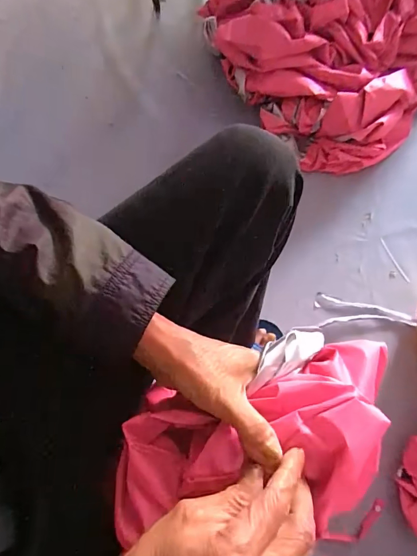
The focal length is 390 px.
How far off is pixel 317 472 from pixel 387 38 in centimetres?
102.8

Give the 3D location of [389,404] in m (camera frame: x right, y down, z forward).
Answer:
(0.362, 0.254, 0.769)

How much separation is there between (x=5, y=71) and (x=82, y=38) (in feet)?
0.876

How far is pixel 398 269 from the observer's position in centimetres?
86.7

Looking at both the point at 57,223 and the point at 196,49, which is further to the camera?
the point at 196,49

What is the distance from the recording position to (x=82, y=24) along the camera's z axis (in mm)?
1305

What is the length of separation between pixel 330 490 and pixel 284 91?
2.966ft

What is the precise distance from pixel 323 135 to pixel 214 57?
1.274 feet

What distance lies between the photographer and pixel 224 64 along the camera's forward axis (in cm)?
101.9

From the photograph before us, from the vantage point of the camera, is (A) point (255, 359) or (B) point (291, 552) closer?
(B) point (291, 552)

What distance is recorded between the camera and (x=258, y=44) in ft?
3.133

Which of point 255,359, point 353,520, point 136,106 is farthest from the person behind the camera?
point 136,106

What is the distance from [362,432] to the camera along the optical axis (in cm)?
28.5

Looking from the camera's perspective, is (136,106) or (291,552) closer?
(291,552)

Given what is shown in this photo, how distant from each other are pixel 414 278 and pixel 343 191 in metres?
0.264

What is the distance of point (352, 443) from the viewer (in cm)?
28.2

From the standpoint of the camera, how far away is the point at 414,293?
83.9 centimetres

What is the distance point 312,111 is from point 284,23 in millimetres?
202

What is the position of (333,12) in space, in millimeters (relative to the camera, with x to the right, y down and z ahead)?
(284, -602, 907)

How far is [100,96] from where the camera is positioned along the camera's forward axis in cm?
127.9

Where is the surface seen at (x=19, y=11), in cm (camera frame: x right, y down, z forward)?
(-60.1, -84.7, 127.6)

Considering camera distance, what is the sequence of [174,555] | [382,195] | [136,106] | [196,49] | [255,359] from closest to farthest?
[174,555]
[255,359]
[382,195]
[196,49]
[136,106]

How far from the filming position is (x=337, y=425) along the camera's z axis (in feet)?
0.944
